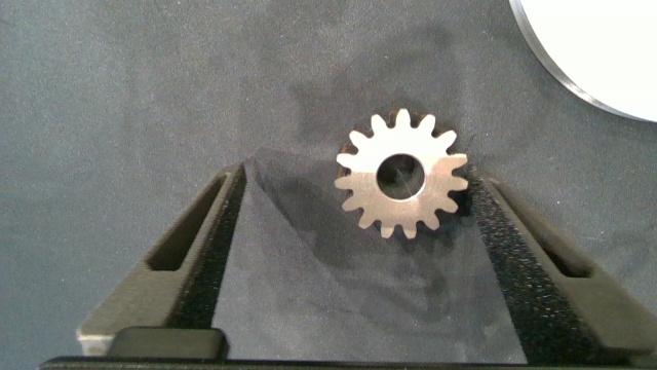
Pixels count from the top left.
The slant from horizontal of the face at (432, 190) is 4°.
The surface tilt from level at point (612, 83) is 3°.
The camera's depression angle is 74°.
